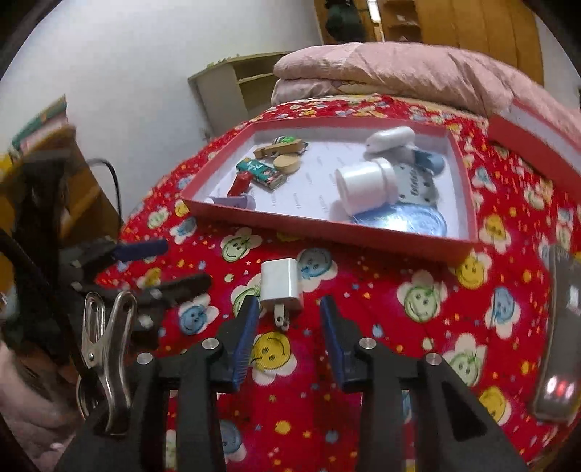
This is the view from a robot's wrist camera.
Question: What distance separates the white plug charger at <281, 287> from the camera? (in cm)
Answer: 13.7

Question: Give me the direct distance from point <152, 125> to point <364, 304>. (in cm)
Answer: 149.1

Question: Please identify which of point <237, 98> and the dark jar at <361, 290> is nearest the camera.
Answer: No dark jar in this image.

